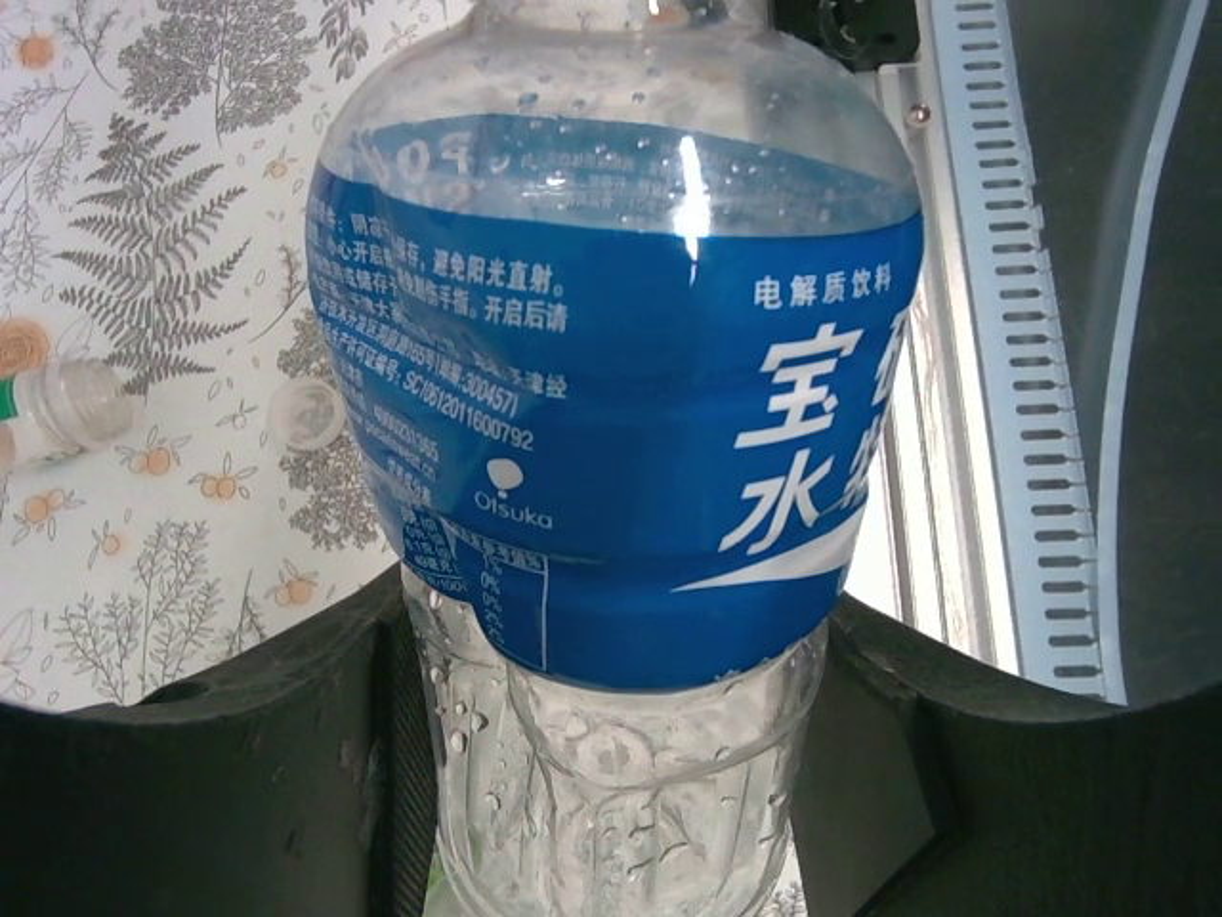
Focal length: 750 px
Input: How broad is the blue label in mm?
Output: 53 millimeters
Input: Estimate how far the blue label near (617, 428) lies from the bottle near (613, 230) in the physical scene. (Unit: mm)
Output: 15 millimeters
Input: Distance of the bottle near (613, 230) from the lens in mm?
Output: 53 millimeters
